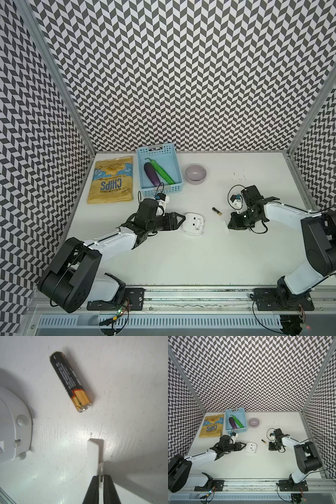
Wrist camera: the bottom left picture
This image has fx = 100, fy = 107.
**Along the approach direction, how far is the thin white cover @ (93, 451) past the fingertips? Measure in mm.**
10

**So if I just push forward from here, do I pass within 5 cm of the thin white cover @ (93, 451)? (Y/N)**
Y

